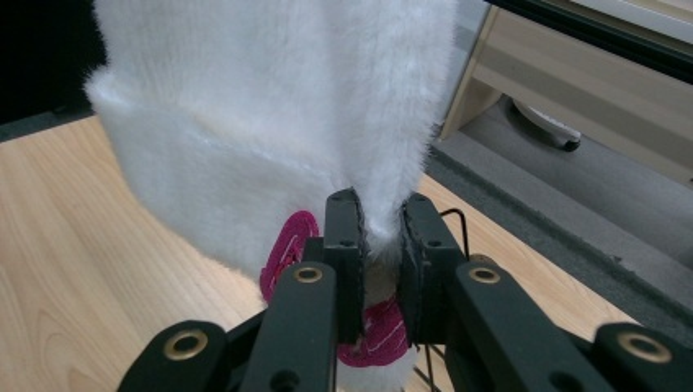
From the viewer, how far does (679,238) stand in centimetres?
138.3

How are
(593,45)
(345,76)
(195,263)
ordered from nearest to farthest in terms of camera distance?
(345,76) < (195,263) < (593,45)

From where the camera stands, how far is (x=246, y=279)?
0.38 meters

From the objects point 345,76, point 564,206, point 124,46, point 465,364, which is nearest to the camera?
point 465,364

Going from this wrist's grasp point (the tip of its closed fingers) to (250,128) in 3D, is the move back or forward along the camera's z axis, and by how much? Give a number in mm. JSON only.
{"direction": "forward", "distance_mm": 20}

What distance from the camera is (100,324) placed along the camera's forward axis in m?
0.33

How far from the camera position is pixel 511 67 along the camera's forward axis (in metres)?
1.30

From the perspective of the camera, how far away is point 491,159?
157.8cm

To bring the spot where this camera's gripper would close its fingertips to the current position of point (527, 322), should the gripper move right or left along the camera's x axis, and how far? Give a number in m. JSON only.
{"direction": "right", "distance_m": 0.020}

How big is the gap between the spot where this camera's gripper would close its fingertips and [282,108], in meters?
0.05

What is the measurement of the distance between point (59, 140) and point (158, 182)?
450mm

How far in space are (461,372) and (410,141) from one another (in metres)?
0.05

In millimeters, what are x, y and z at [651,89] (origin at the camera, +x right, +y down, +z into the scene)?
(906, -316, 1046)

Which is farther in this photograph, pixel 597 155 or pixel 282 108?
pixel 597 155

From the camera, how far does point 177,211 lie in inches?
6.77

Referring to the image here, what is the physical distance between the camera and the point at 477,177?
1.48 m

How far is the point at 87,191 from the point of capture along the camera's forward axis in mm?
435

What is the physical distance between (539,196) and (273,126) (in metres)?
1.55

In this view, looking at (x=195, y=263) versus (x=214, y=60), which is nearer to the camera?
(x=214, y=60)

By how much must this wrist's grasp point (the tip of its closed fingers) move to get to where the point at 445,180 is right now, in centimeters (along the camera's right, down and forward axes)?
(39.7, -6.8, 133.9)

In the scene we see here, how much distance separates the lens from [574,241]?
131.5cm

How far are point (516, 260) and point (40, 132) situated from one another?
0.67m

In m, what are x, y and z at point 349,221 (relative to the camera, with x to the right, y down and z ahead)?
(0.001, 0.006, 0.086)

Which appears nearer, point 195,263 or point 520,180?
point 195,263

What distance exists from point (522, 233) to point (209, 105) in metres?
1.36

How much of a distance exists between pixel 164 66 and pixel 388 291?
129mm

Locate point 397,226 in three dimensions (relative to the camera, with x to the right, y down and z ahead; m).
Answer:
(0.014, 0.008, 0.096)
